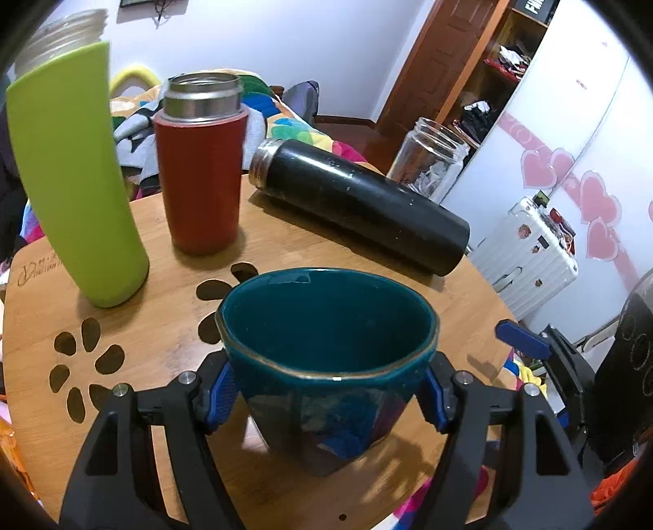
### If a level laser beam moves upward across the image from its bottom, which of the teal cup at pixel column 326, row 346 or the red flask at pixel column 201, row 171 does it cross first?
the teal cup

### In 'the red flask at pixel column 201, row 171 is ___ the camera than the black flask at pixel column 358, row 208', which phrase, closer to or farther from, would make the sentence wrong?
farther from

### If the screen darkens row by row starting at the top, which of the black flask at pixel column 358, row 208 or the teal cup at pixel column 326, row 346 goes dark first?
the black flask

### To make the red flask at pixel column 201, row 171 as far from the camera as the black flask at pixel column 358, row 208, which way would the red flask at pixel column 201, row 171 need to move, toward the camera or away from the camera?
away from the camera

### Which side edge of the image, left or right, would the red flask at pixel column 201, row 171 reach first if pushed sideways along the shortest route out?
left

### After rotating the frame by 180°, which direction from the teal cup at pixel column 326, row 346, right or left, would you look to find the red flask at pixel column 201, row 171?
right

